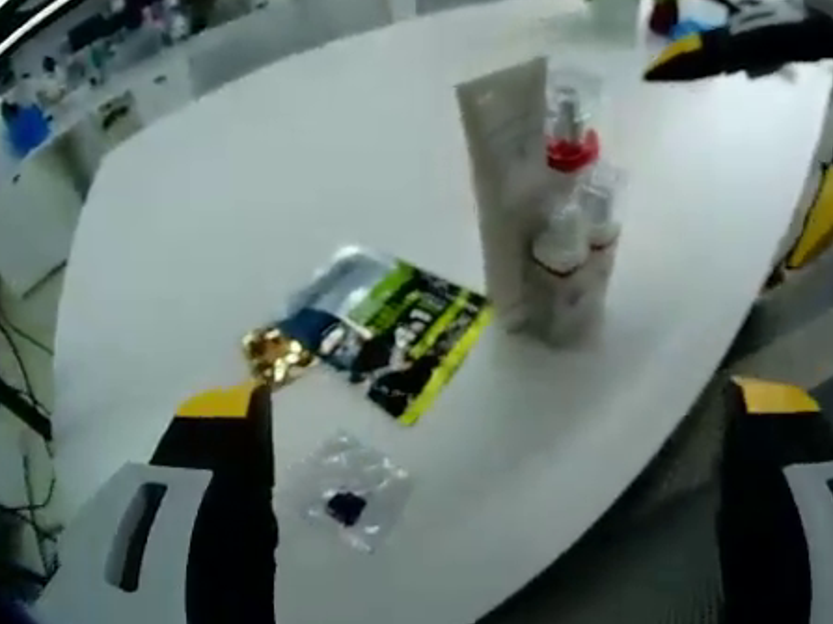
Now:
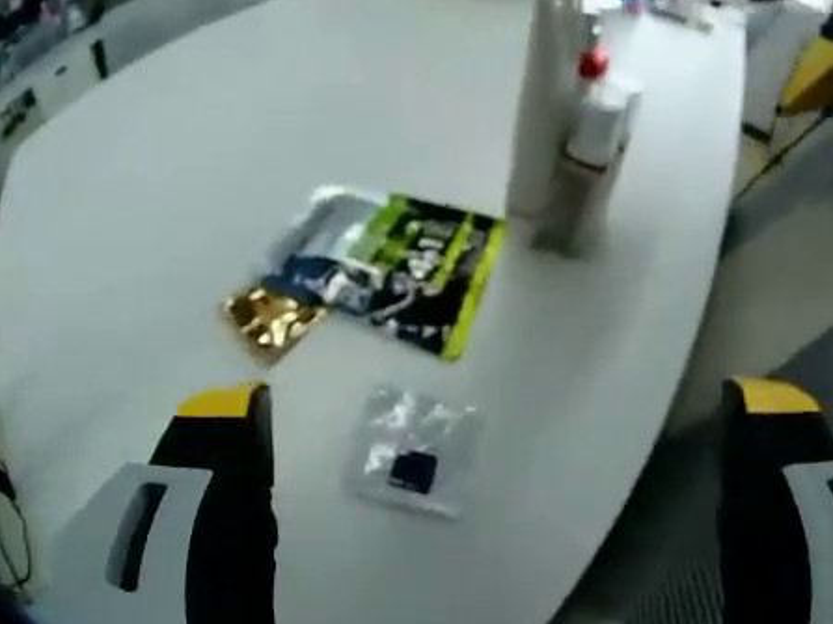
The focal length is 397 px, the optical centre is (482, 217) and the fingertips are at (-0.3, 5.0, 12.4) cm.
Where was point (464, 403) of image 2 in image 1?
[401, 466]
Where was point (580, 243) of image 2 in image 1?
[560, 334]
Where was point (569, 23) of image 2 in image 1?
[530, 118]
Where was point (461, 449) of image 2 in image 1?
[390, 502]
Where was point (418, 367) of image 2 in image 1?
[379, 425]
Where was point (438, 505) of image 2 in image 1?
[355, 540]
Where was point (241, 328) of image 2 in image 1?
[252, 360]
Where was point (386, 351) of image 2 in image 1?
[358, 405]
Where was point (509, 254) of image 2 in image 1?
[492, 335]
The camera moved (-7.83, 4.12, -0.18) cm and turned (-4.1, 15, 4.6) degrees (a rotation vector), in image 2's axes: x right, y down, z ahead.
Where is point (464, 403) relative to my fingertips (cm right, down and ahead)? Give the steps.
In image 1: (401, 466)
Lens distortion: noticeable, but triangulation still works here
With the camera's turn undone = (401, 466) rotated by (4.1, -15, -4.6) degrees = (311, 457)
Disparity in x = 311 − 464 = -153 px
Pixels from centre = 311 − 482 = -171 px
Depth = (focal length × move right − pixels from centre × move ahead) / disparity = (397 × (-7.83) − (-171) × (-0.18)) / (-153) = (-3108.51 − 30.78) / (-153) = -3139.29 / (-153) = 20.5 cm
Right of the camera ≈ -1.0 cm
Down from the camera ≈ 10.4 cm
From the fingertips = (right, down, depth) − fingertips = (-1.0, 10.4, 20.5) − (-0.3, 5.0, 12.4) = (-0.7, 5.4, 8.1) cm
If I closed now, would that point be between the fingertips? no
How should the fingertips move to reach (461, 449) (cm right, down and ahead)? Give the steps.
In image 1: (390, 502)
Lens distortion: too large to triangulate
Estimated depth ≈ 18.0 cm
Right of the camera ≈ -1.1 cm
Down from the camera ≈ 12.0 cm
From the fingertips = (right, down, depth) − fingertips = (-1.1, 12.0, 18.0) − (-0.3, 5.0, 12.4) = (-0.8, 7.0, 5.6) cm
If I closed now, would that point be between the fingertips? no
